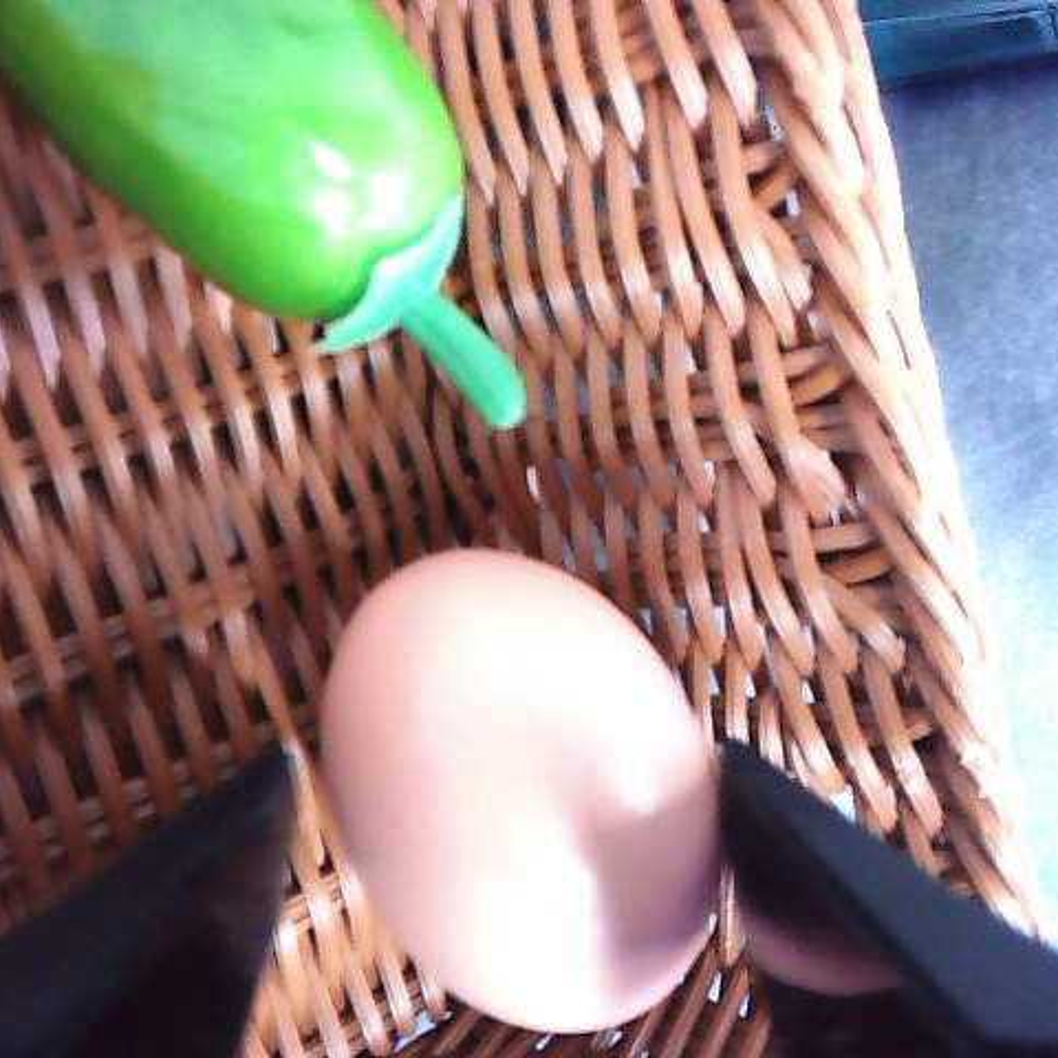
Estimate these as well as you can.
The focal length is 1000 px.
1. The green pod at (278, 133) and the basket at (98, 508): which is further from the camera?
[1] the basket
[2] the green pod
1
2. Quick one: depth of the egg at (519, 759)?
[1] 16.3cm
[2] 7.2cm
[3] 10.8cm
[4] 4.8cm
3
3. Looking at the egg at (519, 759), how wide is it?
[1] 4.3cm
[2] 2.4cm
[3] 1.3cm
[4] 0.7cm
1
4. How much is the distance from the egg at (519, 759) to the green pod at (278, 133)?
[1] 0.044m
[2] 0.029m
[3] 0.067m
3
